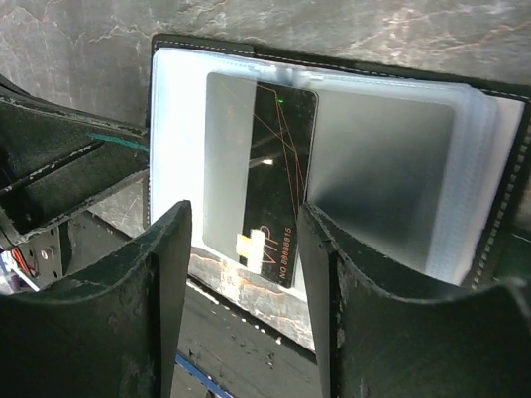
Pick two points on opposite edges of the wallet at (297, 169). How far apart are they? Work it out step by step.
Real size ≈ 14.9 cm
Endpoints: (151, 151), (521, 197)
Apparent size = √((521 − 151)² + (197 − 151)²) = 373 px
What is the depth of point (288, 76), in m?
0.14
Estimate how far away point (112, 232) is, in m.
0.26
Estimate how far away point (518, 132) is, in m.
0.11
